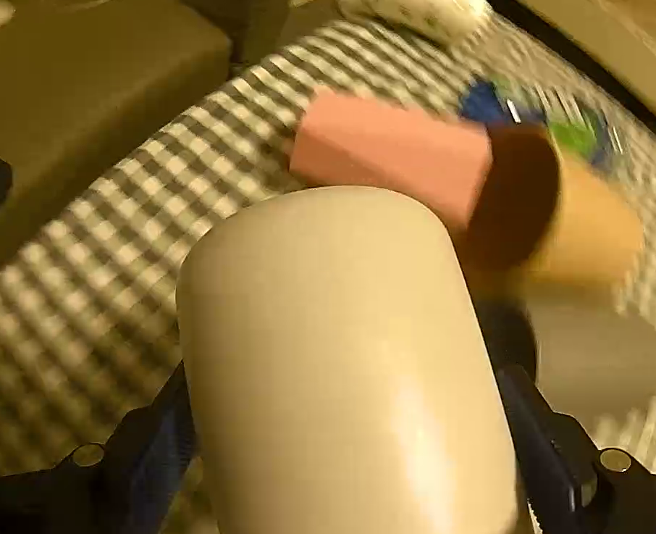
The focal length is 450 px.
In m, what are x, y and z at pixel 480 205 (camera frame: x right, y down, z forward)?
(0.079, -0.032, 0.222)

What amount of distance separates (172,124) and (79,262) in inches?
4.09

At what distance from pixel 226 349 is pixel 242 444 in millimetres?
18

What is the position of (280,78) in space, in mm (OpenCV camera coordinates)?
(-34, -129, 288)

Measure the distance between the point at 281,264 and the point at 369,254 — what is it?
0.017m

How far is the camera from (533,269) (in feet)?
0.591

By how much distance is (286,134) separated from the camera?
26.8 centimetres

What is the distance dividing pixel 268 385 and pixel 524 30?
4.293ft

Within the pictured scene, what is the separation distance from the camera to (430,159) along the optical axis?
20.8 cm

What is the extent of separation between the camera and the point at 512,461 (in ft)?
0.256

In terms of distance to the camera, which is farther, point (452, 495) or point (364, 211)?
point (364, 211)

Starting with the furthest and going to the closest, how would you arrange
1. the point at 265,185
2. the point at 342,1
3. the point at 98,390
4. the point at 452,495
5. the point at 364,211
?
the point at 342,1 → the point at 265,185 → the point at 98,390 → the point at 364,211 → the point at 452,495

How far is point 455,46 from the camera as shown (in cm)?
32.6

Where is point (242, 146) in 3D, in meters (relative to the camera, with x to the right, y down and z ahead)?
(-0.052, -0.072, 0.258)

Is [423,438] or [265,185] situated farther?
[265,185]

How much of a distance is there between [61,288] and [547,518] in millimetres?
228

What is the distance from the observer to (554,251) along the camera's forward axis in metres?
0.176

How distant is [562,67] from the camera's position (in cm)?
37.2

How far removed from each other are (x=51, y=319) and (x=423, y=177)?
7.93 inches

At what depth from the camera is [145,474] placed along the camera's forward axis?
73 mm

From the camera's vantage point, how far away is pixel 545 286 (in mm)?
188

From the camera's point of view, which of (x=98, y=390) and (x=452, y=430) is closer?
(x=452, y=430)

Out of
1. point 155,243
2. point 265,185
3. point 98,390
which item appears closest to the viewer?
point 98,390
